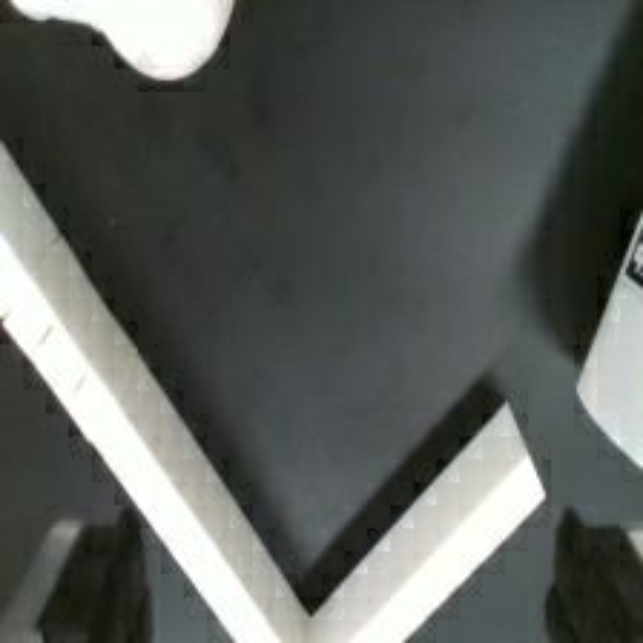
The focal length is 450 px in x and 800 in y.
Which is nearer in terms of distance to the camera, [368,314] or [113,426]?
[113,426]

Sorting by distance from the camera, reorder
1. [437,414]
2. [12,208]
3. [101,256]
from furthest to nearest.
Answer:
[437,414] → [101,256] → [12,208]

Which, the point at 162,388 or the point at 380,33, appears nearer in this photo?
the point at 380,33

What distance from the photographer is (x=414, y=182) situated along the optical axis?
23.5 cm

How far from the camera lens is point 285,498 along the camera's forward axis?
0.923ft

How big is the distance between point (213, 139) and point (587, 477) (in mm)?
251

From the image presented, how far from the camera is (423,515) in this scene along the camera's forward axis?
0.913 feet

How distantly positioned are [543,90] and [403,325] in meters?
0.097

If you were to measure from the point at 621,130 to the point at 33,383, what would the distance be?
325 mm

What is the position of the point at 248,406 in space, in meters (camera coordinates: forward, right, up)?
(0.264, -0.045, -0.029)

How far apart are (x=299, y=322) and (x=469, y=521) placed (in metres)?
0.113

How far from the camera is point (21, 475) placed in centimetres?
27.0

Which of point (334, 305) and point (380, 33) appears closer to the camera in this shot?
point (380, 33)

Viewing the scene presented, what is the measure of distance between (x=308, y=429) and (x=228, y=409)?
0.048 meters

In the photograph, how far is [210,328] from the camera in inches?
9.88

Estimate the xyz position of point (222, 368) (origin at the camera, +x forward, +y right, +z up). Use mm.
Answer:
(257, -59, -17)

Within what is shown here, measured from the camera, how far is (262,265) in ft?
0.798

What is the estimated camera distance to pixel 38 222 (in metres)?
0.223

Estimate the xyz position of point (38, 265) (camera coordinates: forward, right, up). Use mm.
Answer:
(212, -134, 13)

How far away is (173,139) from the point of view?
8.86 inches

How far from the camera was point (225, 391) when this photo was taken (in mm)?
261

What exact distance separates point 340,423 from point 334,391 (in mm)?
13

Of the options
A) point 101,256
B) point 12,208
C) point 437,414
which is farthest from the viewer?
point 437,414
